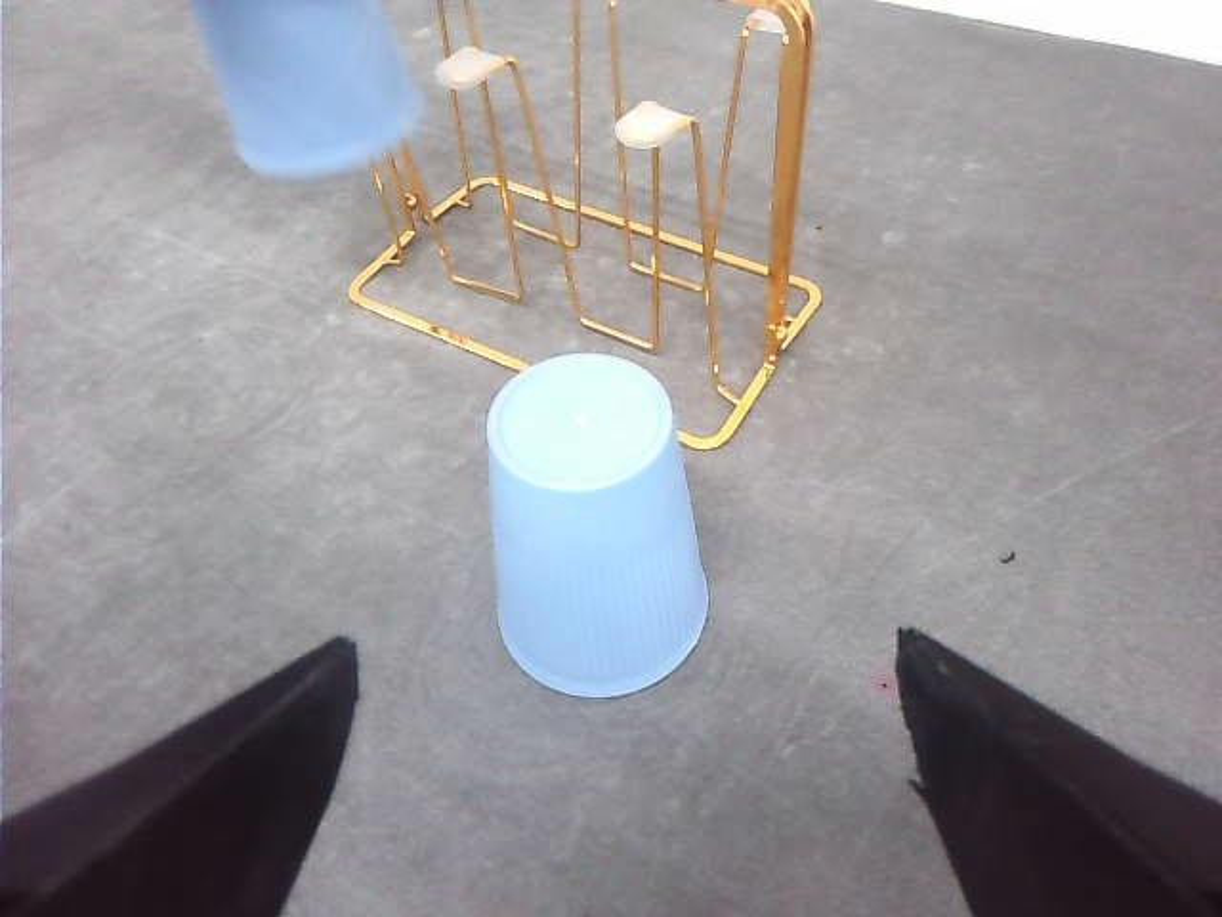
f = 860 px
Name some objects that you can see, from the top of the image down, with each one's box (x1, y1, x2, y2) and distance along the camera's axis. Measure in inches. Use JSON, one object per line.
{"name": "light blue plastic cup", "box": [193, 0, 420, 178], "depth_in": 13.8}
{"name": "gold wire cup rack", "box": [349, 0, 821, 449], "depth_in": 11.8}
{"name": "light blue plastic cup", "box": [487, 353, 708, 697], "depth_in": 10.7}

